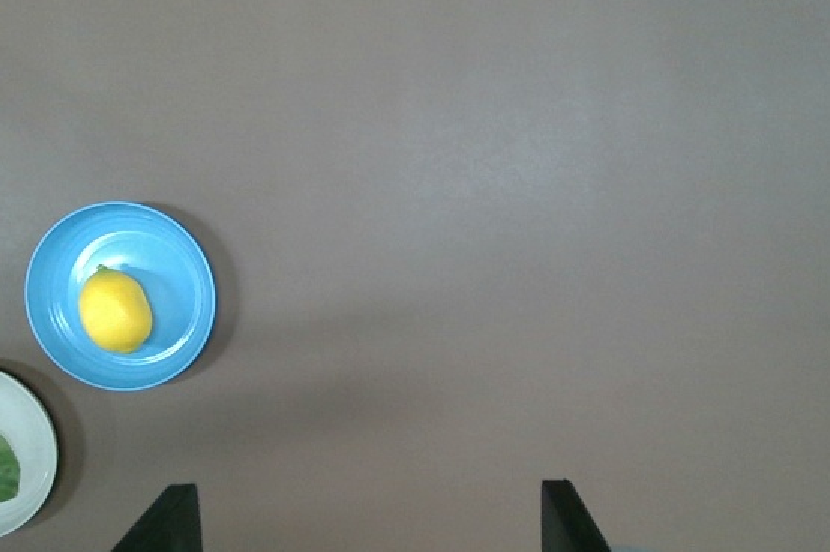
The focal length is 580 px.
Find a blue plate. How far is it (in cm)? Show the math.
Position in the image: (128, 237)
Edges: (26, 296), (215, 296)
Span in the image = 215 - 26 = 189 px
Physical span ~ 19.7 cm
Distance = focal length * physical span / span in the image = 580 * 19.7 / 189 = 60.5 cm
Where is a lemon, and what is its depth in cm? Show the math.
Position in the image: (114, 309)
Edges: (85, 284), (145, 338)
Span in the image = sqrt((145 - 85)**2 + (338 - 284)**2) = 81 px
Physical span ~ 7.7 cm
Distance = focal length * physical span / span in the image = 580 * 7.7 / 81 = 55.1 cm
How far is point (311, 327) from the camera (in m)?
0.625
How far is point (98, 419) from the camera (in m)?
0.634
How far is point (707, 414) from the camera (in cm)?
63.2
